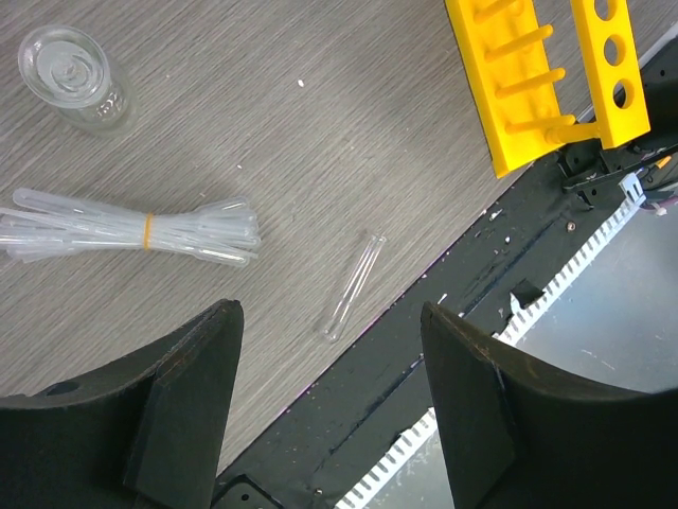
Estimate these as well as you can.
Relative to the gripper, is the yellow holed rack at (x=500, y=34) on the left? Nope.
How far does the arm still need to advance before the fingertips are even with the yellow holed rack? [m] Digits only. 0.29
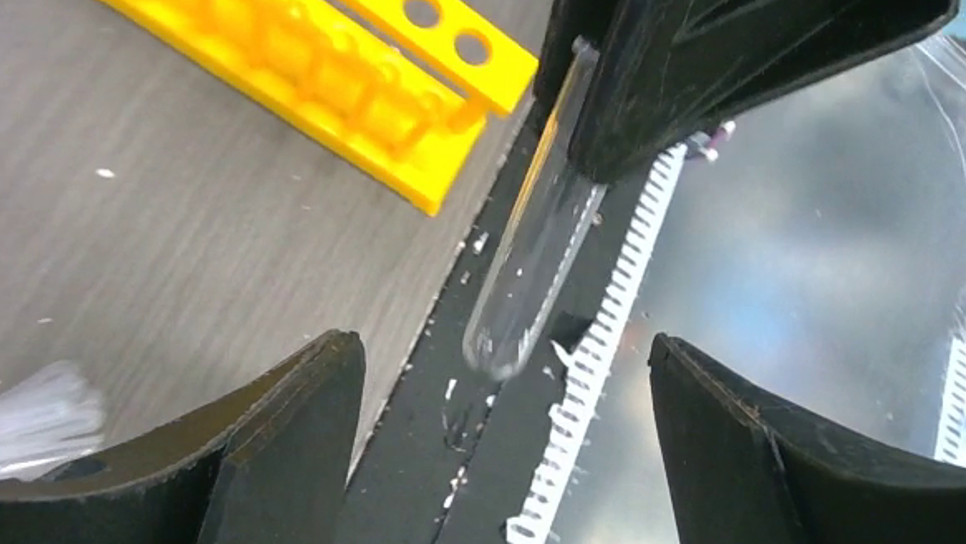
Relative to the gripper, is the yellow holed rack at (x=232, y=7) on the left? Yep.
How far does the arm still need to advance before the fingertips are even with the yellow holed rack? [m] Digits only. 0.26
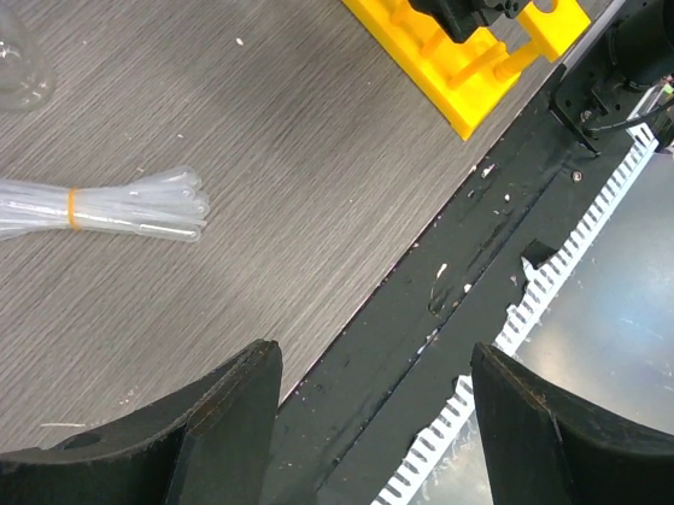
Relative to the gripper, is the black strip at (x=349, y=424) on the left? Yep.
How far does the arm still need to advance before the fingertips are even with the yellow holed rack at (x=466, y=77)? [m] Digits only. 0.28
